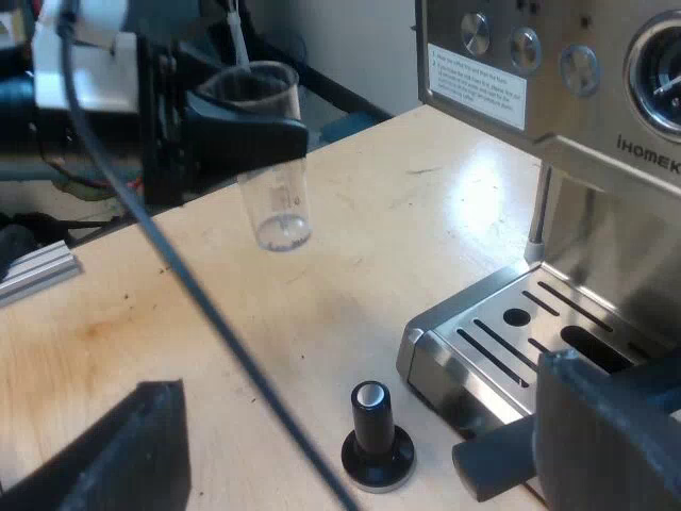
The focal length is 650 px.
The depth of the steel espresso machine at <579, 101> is 26.5 centimeters.
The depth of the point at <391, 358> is 51.6 centimeters.
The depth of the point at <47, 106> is 33.7 centimeters.
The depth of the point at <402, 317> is 55.1 centimeters.
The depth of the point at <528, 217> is 64.2 centimeters.
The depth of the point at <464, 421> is 43.7 centimeters.
